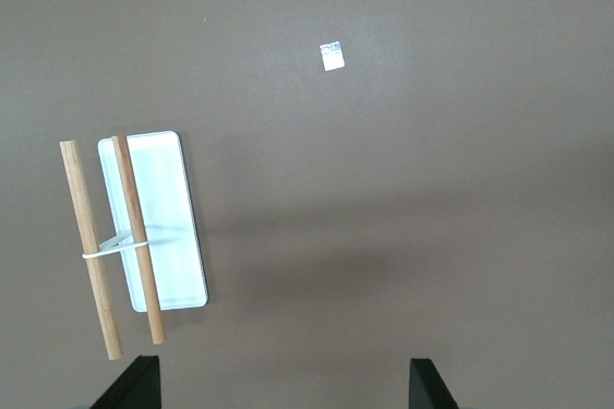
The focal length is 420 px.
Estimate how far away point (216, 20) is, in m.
0.521
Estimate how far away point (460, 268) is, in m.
0.570
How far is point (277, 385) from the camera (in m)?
0.614
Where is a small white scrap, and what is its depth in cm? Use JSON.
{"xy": [333, 57], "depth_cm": 52.4}
